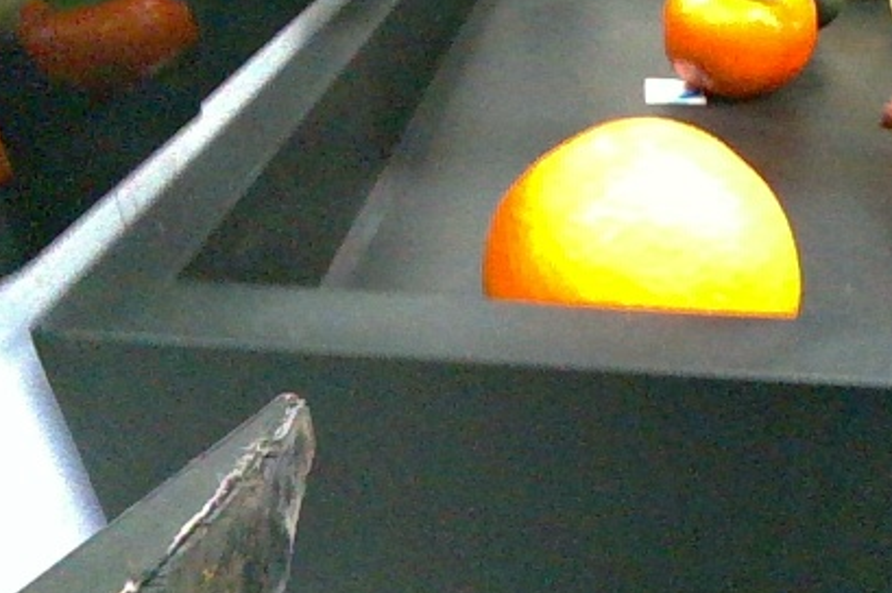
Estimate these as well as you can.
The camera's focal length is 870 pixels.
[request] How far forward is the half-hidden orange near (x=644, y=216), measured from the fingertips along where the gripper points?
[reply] Approximately 125 mm.
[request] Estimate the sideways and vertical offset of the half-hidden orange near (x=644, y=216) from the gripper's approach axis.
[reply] Right 9 mm, down 38 mm.
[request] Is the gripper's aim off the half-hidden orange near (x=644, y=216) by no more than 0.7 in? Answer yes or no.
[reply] No
